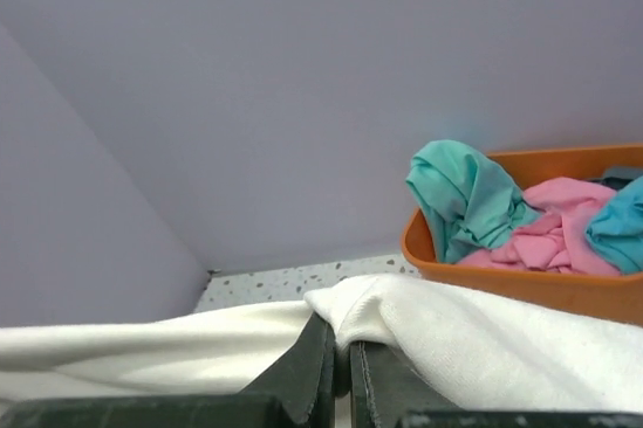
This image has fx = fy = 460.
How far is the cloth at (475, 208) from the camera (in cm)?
77.3
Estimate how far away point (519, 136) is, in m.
0.765
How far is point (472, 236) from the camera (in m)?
0.798
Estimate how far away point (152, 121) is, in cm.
93.4
